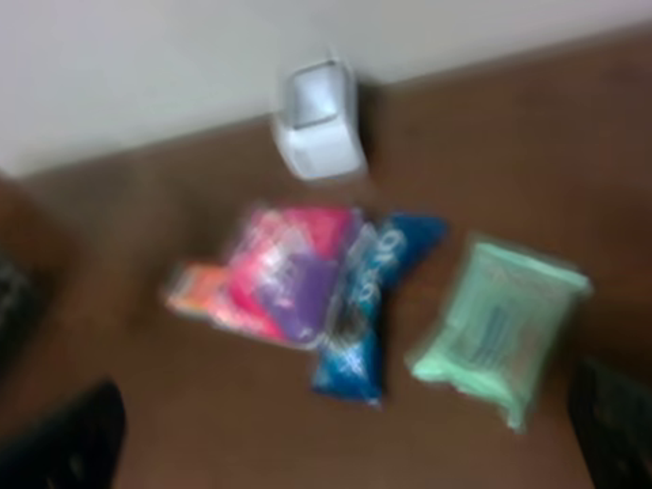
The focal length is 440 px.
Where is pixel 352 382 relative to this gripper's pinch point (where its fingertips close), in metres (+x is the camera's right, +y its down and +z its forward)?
(0.019, 0.073, 0.249)

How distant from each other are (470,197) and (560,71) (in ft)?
0.655

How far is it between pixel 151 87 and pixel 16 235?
370mm

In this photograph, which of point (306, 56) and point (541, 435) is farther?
point (306, 56)

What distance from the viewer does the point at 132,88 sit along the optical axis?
708 mm

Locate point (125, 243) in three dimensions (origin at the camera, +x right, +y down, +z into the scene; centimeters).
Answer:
(-28.5, -0.1, 63.2)

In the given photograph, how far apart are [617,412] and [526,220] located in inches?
13.53

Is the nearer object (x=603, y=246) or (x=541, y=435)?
(x=541, y=435)

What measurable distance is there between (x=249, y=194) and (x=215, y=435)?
302 mm

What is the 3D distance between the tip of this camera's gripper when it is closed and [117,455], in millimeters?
48

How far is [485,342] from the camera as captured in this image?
0.310m

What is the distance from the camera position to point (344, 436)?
13.60 inches

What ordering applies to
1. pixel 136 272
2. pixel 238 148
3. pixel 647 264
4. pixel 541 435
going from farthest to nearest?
pixel 238 148 > pixel 136 272 > pixel 647 264 > pixel 541 435

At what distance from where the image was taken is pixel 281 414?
378 millimetres

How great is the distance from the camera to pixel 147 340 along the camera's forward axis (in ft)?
1.633

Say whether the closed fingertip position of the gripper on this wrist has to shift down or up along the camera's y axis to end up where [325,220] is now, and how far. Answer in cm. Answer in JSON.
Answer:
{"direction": "up", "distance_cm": 5.7}

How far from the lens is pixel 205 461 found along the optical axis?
0.381 metres

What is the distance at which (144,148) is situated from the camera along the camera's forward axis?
78.7 centimetres

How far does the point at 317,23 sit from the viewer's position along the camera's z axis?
0.566 metres

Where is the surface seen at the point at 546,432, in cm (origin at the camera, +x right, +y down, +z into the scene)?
(14.8, 12.6, 29.1)

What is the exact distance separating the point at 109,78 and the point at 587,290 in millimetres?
720

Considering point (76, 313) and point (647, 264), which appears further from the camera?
point (76, 313)

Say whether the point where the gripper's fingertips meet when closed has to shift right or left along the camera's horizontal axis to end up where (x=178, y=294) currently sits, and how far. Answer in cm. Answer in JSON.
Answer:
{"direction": "left", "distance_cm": 15.9}

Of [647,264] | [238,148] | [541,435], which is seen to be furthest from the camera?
[238,148]

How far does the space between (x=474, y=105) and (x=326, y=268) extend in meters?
0.284

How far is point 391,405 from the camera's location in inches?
13.57

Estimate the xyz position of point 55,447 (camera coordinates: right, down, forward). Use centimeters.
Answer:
(-4.5, 3.4, 7.4)
